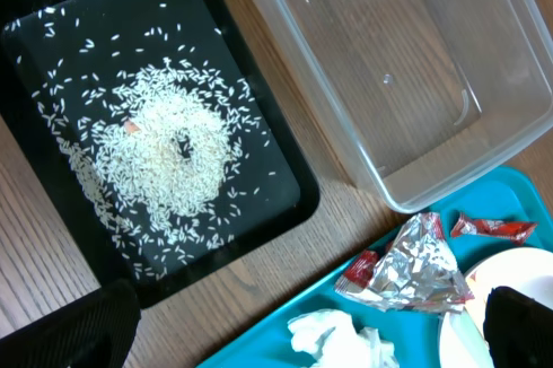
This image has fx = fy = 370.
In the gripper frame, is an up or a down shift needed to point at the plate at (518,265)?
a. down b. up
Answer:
a
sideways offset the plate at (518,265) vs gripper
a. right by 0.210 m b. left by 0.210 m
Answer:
a
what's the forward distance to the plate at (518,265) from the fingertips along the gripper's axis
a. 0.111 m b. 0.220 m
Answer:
b
